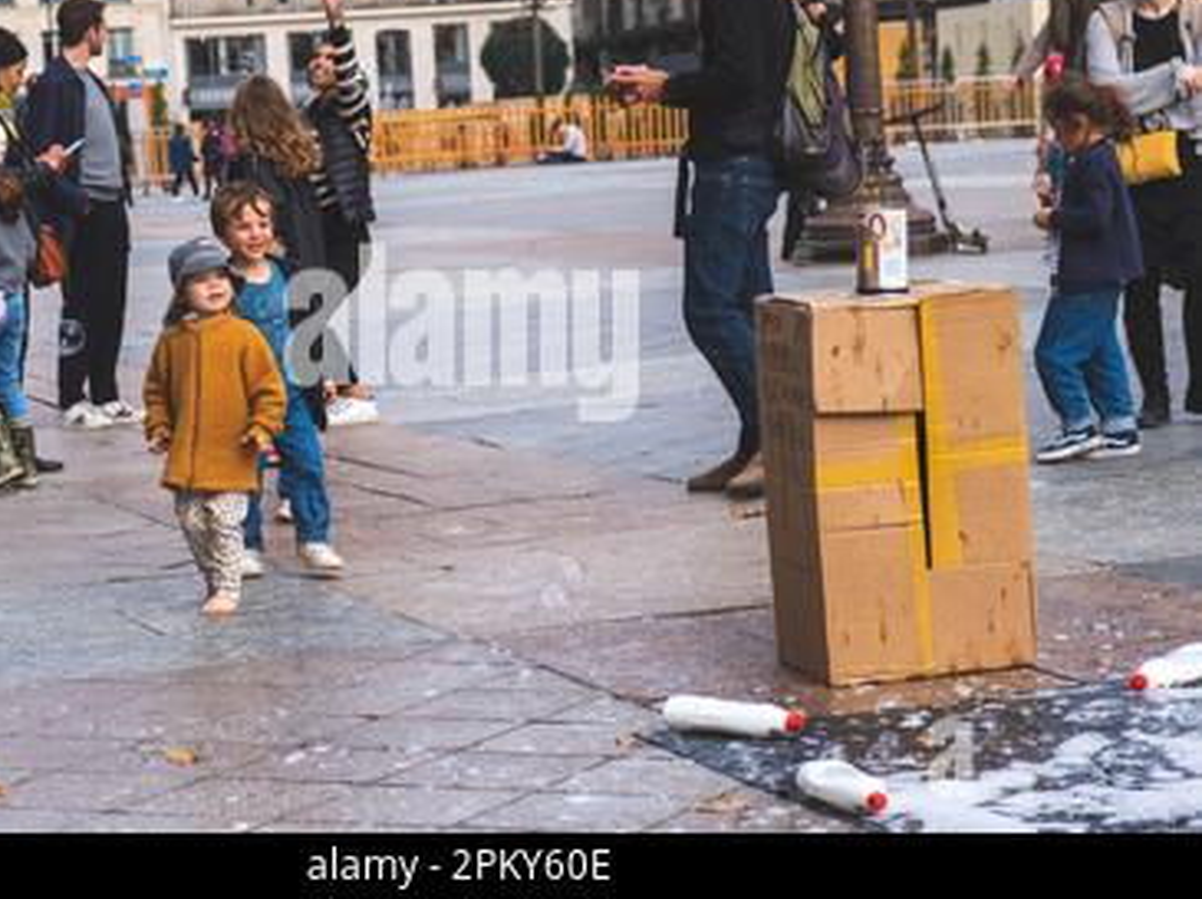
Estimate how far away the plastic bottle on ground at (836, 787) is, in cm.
466.8
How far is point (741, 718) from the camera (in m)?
5.238
